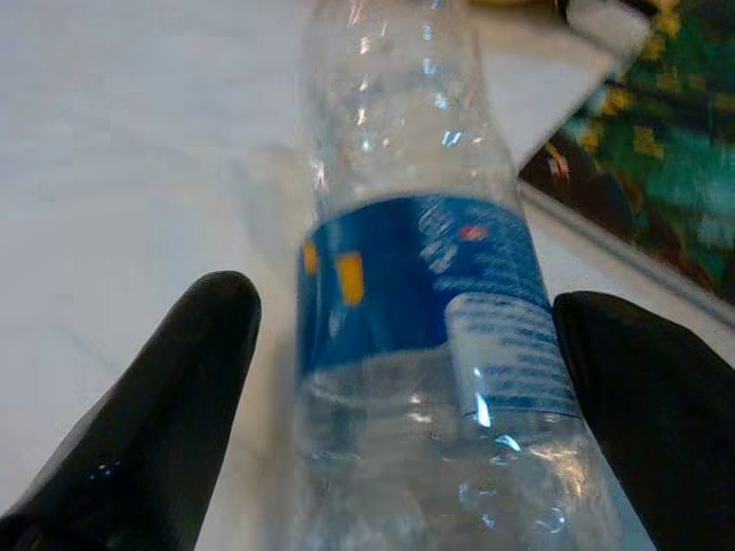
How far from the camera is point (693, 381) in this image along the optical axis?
0.065m

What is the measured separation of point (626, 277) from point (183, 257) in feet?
0.459

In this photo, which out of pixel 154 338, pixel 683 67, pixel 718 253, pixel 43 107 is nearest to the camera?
pixel 154 338

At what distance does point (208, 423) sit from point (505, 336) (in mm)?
51

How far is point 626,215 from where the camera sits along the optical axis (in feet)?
0.445

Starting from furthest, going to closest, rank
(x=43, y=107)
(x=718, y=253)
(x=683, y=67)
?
(x=43, y=107) > (x=683, y=67) > (x=718, y=253)

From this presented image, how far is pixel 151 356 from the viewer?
0.068 meters

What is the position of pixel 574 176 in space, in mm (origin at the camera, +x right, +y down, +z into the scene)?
(64, -30, 144)

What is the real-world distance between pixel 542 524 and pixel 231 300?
68mm

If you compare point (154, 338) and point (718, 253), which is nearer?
point (154, 338)

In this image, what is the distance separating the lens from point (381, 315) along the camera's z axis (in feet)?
0.282

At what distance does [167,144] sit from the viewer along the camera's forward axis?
0.636 ft

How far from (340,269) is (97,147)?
0.160 m

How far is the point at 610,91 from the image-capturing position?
0.153 m

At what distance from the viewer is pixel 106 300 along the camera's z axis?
6.10 inches

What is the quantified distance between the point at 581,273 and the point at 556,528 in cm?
7.6

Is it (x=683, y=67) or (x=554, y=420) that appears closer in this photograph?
(x=554, y=420)

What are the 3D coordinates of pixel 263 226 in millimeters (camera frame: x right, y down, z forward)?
(-36, -16, 163)

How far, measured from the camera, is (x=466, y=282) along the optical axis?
0.085 meters

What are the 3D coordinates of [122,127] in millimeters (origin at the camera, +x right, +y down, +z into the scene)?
(-106, -63, 203)

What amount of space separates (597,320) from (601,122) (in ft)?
0.301

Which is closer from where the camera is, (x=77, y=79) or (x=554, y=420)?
(x=554, y=420)

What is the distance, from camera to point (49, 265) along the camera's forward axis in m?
0.166
